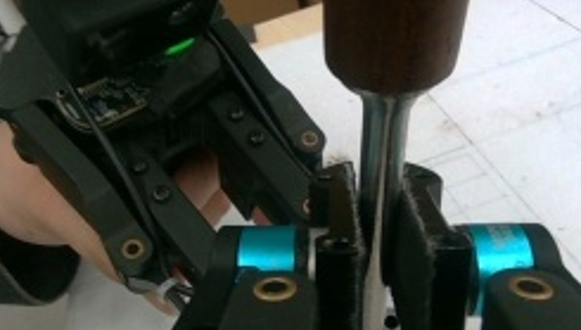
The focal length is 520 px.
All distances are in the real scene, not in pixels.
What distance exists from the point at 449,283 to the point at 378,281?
0.065 feet

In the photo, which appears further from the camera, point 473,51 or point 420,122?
point 473,51

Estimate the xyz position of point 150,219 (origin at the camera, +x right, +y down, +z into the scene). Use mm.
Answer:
(-38, 15, 144)

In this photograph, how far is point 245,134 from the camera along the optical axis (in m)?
0.16

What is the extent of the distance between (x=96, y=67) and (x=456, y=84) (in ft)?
0.87

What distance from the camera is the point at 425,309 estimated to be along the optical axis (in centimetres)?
7.5

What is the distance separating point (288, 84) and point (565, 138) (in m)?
0.20

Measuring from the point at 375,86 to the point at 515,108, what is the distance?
10.81 inches

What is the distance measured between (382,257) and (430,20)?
0.132 ft

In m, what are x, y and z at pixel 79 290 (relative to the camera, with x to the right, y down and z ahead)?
(-0.117, 0.070, 0.291)

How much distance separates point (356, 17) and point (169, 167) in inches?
4.71

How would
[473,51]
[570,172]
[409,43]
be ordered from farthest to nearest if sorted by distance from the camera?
[473,51], [570,172], [409,43]

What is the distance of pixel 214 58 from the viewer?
0.17 metres

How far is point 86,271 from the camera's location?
0.990 ft

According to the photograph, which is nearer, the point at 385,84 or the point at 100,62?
the point at 385,84

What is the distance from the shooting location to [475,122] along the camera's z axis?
31.7 cm

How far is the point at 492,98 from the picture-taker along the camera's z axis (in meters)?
0.33

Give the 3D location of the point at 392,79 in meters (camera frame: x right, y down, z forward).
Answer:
(0.015, -0.013, 0.076)

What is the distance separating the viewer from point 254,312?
63mm

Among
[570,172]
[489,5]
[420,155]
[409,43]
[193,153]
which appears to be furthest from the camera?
[489,5]

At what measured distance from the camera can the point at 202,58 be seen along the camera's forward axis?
165 mm

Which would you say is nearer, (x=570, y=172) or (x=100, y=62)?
(x=100, y=62)

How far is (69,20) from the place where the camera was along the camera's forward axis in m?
0.13
